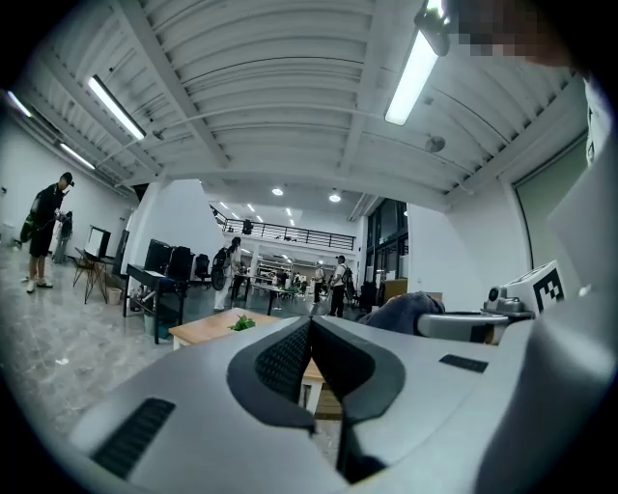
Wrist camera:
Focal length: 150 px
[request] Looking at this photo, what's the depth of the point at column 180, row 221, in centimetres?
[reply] 319 centimetres
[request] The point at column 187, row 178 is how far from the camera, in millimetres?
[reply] 2257 millimetres
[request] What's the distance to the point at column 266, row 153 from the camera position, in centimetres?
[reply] 194 centimetres
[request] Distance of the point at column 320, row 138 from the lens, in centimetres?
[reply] 157 centimetres
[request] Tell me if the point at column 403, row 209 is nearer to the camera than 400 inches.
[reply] Yes
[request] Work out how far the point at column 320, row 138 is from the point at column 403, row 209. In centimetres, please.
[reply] 398 centimetres
